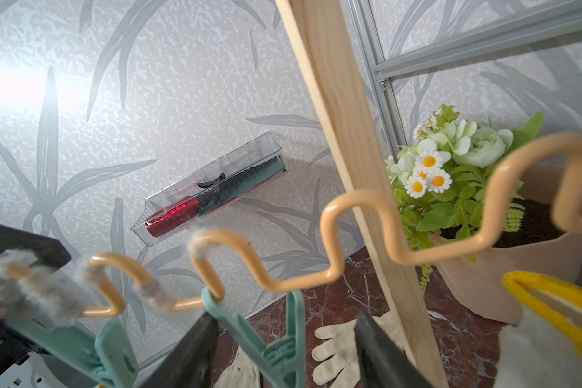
How far are you from the teal clip near (287, 364)? Measure from the fingertips. (in centimeters)

approx. 1.7 cm

